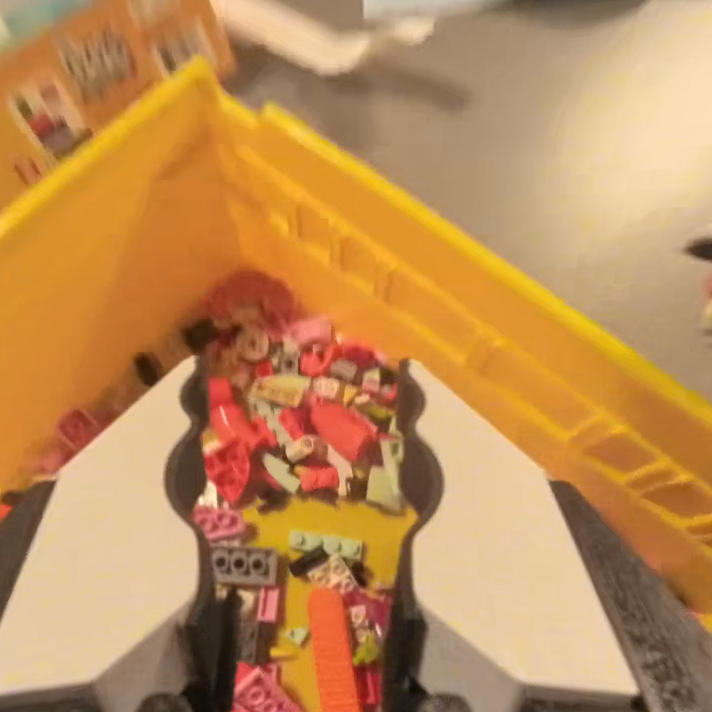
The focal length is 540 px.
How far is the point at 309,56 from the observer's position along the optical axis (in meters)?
0.336

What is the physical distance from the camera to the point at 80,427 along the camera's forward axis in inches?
9.47

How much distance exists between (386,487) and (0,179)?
9.86 inches

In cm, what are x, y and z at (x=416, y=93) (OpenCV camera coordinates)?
(3.2, -14.7, 33.7)

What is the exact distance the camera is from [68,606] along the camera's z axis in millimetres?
64

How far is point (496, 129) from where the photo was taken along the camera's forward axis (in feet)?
1.075

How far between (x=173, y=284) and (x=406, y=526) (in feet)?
0.507

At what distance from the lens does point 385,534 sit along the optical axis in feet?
0.761

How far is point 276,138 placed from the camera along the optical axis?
0.658 ft

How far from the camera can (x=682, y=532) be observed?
0.625ft

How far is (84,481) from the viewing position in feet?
0.283

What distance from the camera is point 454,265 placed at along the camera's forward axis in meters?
0.182

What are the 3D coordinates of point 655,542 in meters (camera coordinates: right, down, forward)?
(0.111, 0.072, 0.206)

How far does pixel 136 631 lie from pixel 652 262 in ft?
0.986

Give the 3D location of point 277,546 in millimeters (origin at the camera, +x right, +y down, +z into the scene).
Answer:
(-36, 85, 228)
